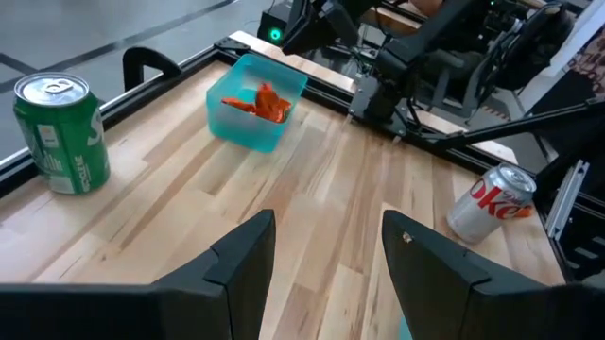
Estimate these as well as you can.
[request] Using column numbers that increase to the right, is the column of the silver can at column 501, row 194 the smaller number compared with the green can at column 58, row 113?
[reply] no
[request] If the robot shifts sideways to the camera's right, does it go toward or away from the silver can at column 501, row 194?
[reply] toward
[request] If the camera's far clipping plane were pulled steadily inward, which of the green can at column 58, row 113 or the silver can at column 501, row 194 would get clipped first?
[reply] the silver can
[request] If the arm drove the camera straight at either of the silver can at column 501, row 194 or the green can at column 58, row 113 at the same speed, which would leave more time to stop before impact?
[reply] the silver can
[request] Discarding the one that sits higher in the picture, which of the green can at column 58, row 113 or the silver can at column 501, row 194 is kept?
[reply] the silver can
